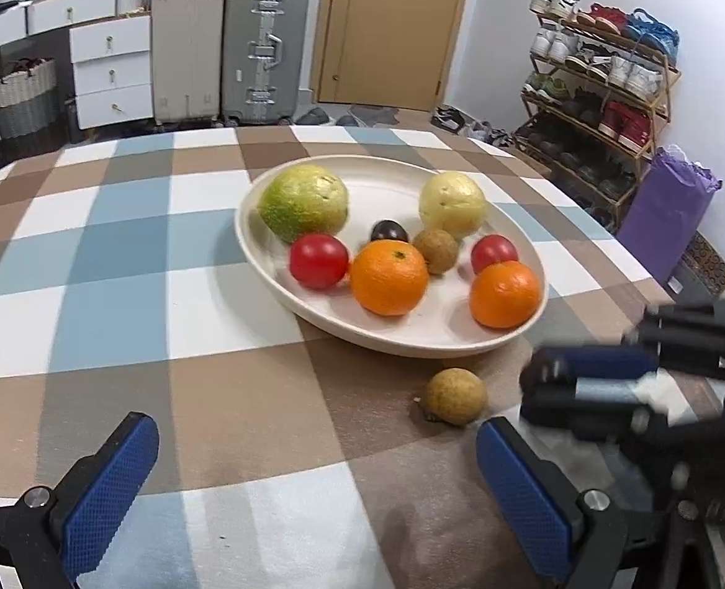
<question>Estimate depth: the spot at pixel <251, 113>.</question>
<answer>149.7 cm</answer>
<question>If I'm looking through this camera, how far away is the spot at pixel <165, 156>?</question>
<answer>31.0 cm</answer>
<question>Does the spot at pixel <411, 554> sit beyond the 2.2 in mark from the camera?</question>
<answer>Yes</answer>
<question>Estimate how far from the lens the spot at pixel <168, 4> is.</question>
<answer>102.6 cm</answer>
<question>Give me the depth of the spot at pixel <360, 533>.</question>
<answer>12.2 cm</answer>
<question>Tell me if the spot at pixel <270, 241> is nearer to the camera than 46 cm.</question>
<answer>Yes</answer>
